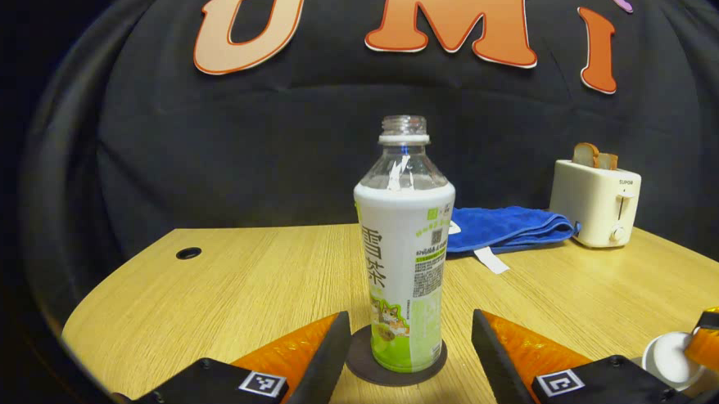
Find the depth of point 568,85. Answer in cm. Around 39.4 cm.
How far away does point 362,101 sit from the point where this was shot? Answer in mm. Maybe 442 mm.
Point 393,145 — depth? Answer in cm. The depth is 13.5 cm.
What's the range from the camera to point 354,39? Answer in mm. Point 354,39 sits about 397 mm away.
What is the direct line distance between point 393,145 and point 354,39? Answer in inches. Somewhere around 15.9 in.
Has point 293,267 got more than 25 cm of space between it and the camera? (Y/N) Y
